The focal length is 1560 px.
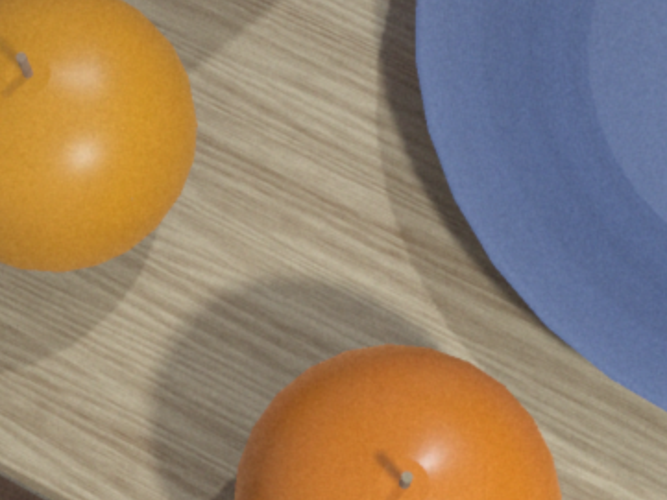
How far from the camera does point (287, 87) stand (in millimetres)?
463

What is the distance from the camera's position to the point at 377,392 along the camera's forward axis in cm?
36.6

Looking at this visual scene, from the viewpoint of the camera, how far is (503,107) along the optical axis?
446mm

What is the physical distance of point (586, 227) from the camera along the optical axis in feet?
1.442

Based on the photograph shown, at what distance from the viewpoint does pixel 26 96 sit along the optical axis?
0.383 m

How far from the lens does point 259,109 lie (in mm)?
461

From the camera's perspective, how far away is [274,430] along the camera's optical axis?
372 mm

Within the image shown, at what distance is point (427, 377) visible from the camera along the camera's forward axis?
37.0 cm

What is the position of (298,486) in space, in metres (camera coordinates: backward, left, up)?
(-0.360, 0.008, -0.055)

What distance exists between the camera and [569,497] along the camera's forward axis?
42.9cm
